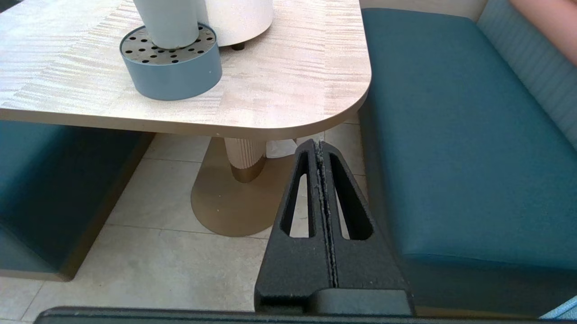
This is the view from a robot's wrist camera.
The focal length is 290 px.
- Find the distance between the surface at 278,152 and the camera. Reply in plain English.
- From the lens, the surface at 278,152 is about 129 cm away.
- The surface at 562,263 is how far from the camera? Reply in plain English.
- The distance between the lens and the surface at 562,263 is 57 cm.
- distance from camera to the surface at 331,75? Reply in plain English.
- Along the camera's viewing axis, the surface at 331,75 is 42 cm out.
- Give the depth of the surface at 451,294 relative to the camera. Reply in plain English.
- The camera is separated from the surface at 451,294 by 71 cm.
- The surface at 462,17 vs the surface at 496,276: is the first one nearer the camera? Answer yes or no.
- No.
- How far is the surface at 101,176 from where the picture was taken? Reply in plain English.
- Measured from the camera, the surface at 101,176 is 101 cm away.
